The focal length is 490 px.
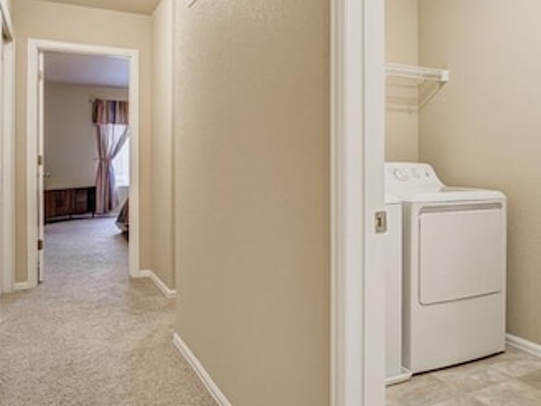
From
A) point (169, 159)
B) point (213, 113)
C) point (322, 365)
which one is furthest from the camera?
point (169, 159)

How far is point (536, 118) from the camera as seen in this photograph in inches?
107

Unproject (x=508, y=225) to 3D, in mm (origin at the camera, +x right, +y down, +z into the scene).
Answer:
(1515, 139, 2968)

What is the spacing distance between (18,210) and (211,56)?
2919 mm

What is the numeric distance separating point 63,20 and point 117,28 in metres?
0.46

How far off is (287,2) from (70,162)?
858 cm

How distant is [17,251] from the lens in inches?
176

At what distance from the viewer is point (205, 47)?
8.23 ft

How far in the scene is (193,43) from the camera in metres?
2.71

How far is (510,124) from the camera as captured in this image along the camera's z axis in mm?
2888

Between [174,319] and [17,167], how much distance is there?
2059 mm

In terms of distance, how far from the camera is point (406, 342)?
8.62ft

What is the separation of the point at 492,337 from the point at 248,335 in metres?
1.62

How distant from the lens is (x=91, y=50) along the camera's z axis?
4564 millimetres

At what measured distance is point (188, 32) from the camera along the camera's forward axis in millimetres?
2799

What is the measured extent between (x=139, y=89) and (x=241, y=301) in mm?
3209

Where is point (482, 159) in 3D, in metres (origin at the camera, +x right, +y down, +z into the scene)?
(1.41, -0.29, 3.09)

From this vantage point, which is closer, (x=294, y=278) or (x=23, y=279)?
(x=294, y=278)

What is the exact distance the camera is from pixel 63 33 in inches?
175

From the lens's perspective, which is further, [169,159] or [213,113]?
[169,159]

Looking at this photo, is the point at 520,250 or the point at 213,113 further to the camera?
the point at 520,250

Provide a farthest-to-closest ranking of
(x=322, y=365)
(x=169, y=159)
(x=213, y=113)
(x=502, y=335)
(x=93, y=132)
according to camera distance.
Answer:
(x=93, y=132) → (x=169, y=159) → (x=502, y=335) → (x=213, y=113) → (x=322, y=365)

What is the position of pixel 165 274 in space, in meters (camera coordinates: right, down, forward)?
(-0.88, 0.60, 4.35)
